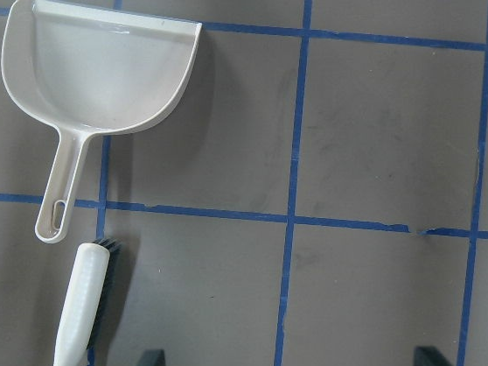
The distance of the dustpan handle seen at (56,210) from the white brush handle seen at (93,257) is about 6.8 cm.
Measured end to end, the dustpan handle seen at (56,210) is approximately 12.6 cm.
The estimated depth of the white brush handle seen at (93,257) from the camera is 46.6 cm.
